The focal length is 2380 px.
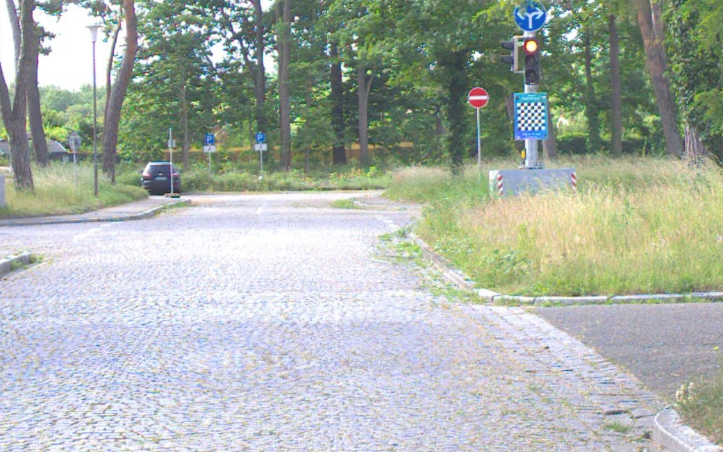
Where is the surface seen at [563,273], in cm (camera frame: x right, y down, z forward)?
(216, 50, 2551)

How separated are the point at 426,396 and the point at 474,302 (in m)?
9.85

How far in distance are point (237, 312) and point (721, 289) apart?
17.1 feet

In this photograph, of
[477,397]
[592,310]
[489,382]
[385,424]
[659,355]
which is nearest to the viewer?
[385,424]

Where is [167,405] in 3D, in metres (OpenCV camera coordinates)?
(-1.15, 1.06, 14.07)

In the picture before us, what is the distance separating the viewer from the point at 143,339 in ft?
62.9

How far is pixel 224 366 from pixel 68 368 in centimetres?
111

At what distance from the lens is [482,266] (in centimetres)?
2993

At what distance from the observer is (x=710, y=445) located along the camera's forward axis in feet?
39.8

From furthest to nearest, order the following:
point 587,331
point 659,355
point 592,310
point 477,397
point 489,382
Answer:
point 592,310
point 587,331
point 659,355
point 489,382
point 477,397

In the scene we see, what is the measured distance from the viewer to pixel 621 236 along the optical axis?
28.5 meters

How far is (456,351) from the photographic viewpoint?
18.1 meters

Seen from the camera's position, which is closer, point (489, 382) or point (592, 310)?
point (489, 382)

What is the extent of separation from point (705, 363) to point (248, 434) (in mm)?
5101

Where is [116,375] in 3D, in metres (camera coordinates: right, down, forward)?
(-1.65, 1.00, 15.93)

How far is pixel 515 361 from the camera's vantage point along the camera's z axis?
1756cm

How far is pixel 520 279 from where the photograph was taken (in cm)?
2635

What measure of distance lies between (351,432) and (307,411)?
3.16 ft

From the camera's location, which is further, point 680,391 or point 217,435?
point 680,391

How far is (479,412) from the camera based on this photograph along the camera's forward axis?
45.9 feet

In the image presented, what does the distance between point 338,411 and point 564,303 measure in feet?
34.6

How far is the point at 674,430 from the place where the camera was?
13058 mm

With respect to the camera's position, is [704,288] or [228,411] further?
[704,288]
